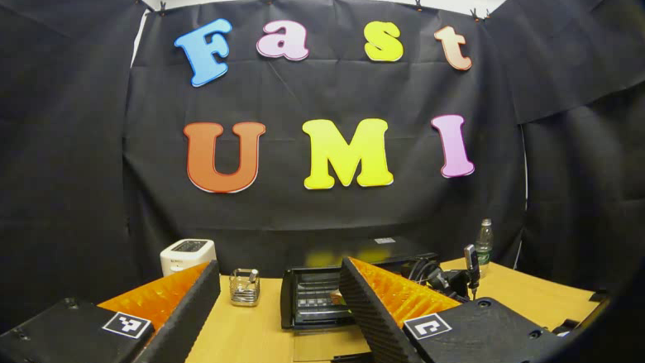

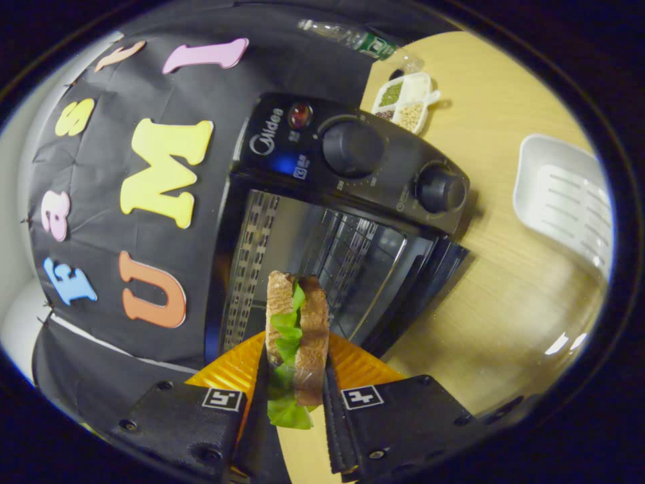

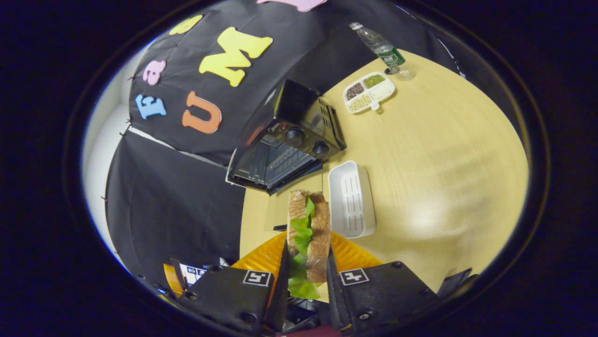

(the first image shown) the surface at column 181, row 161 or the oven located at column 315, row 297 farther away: the surface at column 181, row 161
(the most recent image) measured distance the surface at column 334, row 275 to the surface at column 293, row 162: 412 millimeters
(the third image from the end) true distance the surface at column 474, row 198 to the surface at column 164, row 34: 1586 millimeters
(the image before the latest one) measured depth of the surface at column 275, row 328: 99 millimeters
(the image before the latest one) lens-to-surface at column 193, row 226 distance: 562 millimeters
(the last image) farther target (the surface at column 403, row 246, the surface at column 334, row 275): the surface at column 403, row 246
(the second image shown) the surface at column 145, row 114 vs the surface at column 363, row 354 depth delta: 287 millimeters
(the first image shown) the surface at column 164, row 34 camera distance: 835 millimeters
